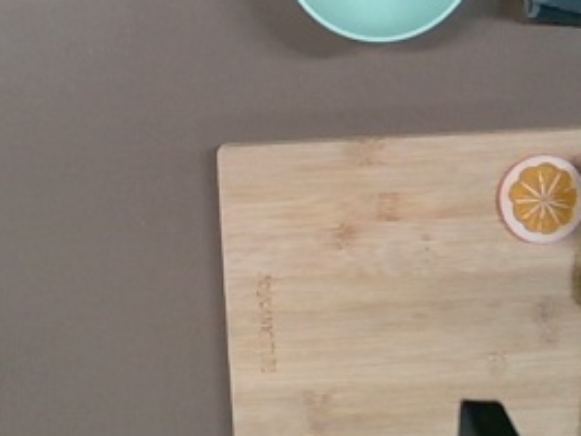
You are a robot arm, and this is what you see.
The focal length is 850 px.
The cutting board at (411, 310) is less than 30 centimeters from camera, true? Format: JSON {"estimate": false}
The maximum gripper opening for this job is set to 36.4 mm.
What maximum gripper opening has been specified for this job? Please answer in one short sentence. The maximum gripper opening is set to 36.4 mm.
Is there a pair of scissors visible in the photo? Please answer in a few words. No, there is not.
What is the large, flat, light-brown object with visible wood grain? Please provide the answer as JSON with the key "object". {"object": "cutting board"}
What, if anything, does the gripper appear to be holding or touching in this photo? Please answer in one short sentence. The gripper does not appear to be holding or touching anything.
